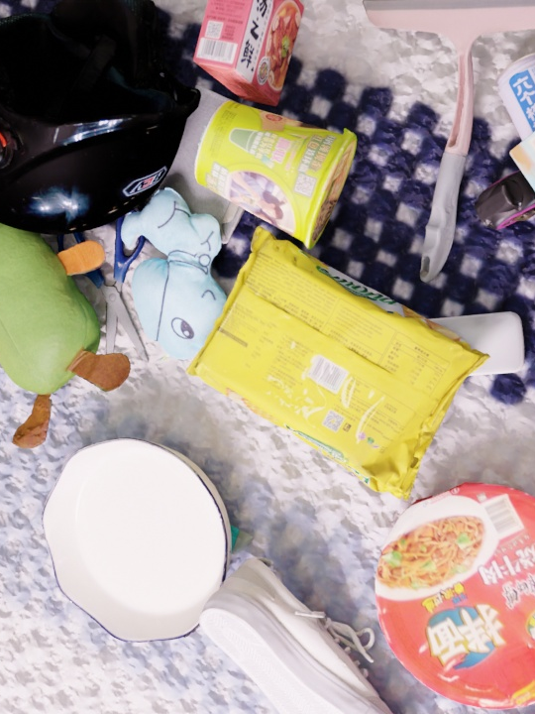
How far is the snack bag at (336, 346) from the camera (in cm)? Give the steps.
Opposite edges: (225, 304), (440, 425)
True size: about 22.1 cm
Size in the image = sqrt((440 - 225)^2 + (425 - 304)^2) = 247 px
Focal length: about 910 px
Distance from the camera = focal length * true size / size in the image = 910 * 22.1 / 247 = 81.4 cm
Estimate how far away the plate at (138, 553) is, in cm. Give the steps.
Opposite edges: (138, 439), (138, 642)
True size: about 19.9 cm
Size in the image = 642 - 439 = 203 px
Distance from the camera = focal length * true size / size in the image = 910 * 19.9 / 203 = 89.2 cm
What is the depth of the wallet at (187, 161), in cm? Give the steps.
Opposite edges: (201, 89), (227, 243)
True size: about 15.3 cm
Size in the image = sqrt((227 - 201)^2 + (243 - 89)^2) = 156 px
Distance from the camera = focal length * true size / size in the image = 910 * 15.3 / 156 = 89.2 cm
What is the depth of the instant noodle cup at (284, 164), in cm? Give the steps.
Opposite edges: (203, 136), (341, 194)
True size: about 13.5 cm
Size in the image = sqrt((341 - 203)^2 + (194 - 136)^2) = 150 px
Distance from the camera = focal length * true size / size in the image = 910 * 13.5 / 150 = 81.9 cm
